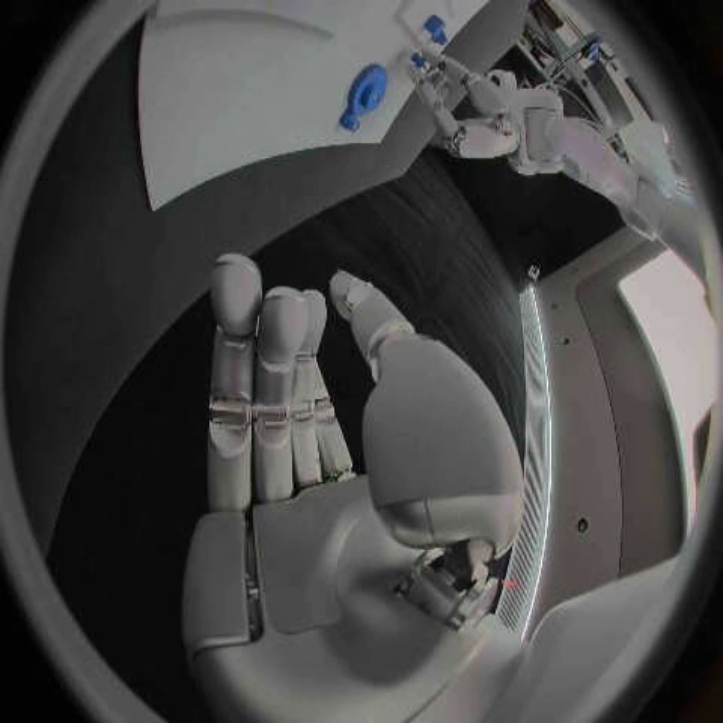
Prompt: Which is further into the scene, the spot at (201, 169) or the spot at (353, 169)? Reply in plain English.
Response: Checking the spot at (201, 169) against the spot at (353, 169), the farther from the camera turns out to be the spot at (353, 169).

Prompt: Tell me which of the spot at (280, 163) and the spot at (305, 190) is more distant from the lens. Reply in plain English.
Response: Depth comparison of the spot at (280, 163) and the spot at (305, 190): the farther is the spot at (305, 190).

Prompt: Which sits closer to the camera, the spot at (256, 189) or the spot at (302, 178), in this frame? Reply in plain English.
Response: Between the spot at (256, 189) and the spot at (302, 178), the lens is nearest to the spot at (256, 189).

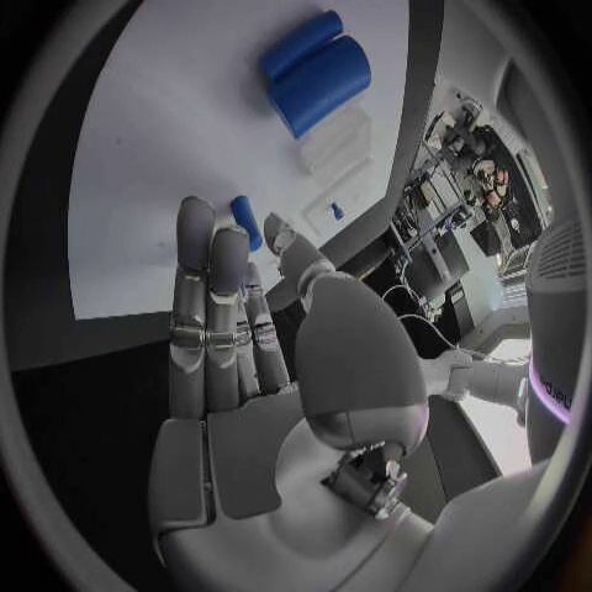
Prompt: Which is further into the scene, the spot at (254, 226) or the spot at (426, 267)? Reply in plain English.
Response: Checking the spot at (254, 226) against the spot at (426, 267), the farther from the camera turns out to be the spot at (426, 267).

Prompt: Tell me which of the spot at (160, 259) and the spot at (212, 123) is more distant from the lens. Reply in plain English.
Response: Depth comparison of the spot at (160, 259) and the spot at (212, 123): the farther is the spot at (160, 259).

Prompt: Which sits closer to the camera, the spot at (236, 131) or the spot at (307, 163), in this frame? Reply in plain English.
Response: Between the spot at (236, 131) and the spot at (307, 163), the lens is nearest to the spot at (236, 131).

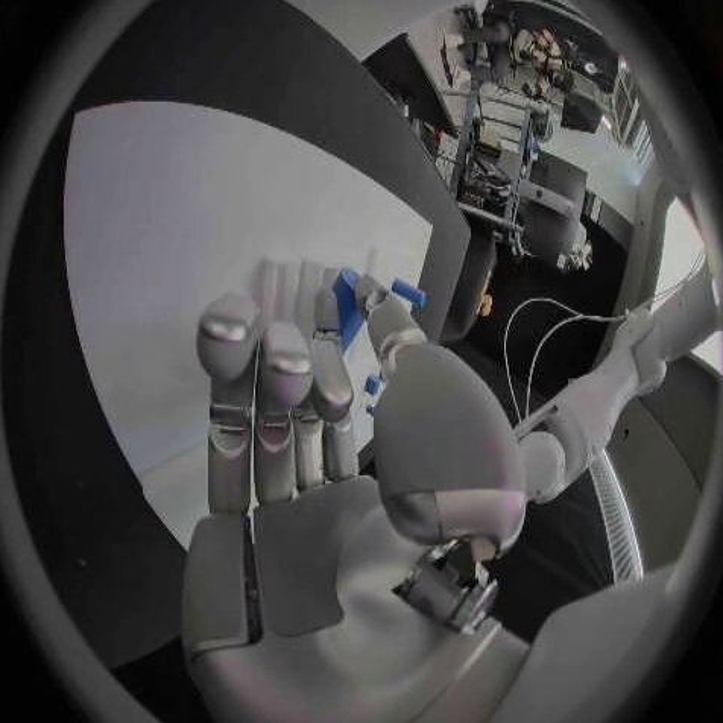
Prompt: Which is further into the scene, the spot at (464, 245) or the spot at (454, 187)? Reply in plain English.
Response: Checking the spot at (464, 245) against the spot at (454, 187), the farther from the camera turns out to be the spot at (454, 187).

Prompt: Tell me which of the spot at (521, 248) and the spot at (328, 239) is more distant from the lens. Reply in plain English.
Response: Depth comparison of the spot at (521, 248) and the spot at (328, 239): the farther is the spot at (521, 248).

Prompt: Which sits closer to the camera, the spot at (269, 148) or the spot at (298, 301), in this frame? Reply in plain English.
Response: Between the spot at (269, 148) and the spot at (298, 301), the lens is nearest to the spot at (269, 148).

